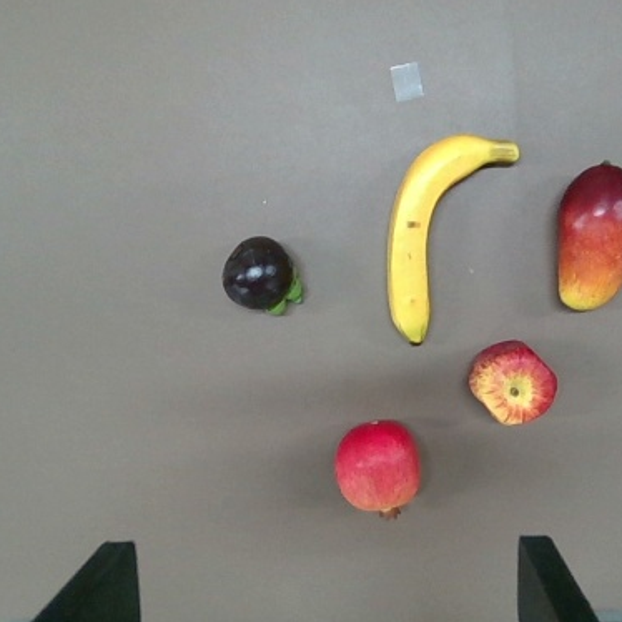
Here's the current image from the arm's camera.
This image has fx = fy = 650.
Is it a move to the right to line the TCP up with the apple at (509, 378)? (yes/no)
yes
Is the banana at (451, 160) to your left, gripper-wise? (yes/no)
no
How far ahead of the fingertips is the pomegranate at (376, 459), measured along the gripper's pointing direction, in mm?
~369 mm
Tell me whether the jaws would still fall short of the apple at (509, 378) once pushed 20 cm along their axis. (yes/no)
yes
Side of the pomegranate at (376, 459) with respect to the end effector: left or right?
right
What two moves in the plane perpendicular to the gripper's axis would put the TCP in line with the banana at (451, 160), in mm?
75 mm to the right, 153 mm up
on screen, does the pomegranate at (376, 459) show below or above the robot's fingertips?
above
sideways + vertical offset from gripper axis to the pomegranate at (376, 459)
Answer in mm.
13 mm to the right, 96 mm down
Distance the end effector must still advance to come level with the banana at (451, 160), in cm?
~38.5 cm
